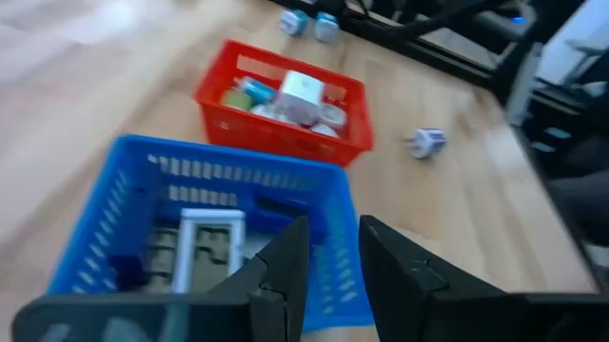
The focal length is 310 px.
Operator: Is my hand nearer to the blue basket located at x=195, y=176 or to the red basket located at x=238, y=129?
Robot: Closer one's the blue basket.
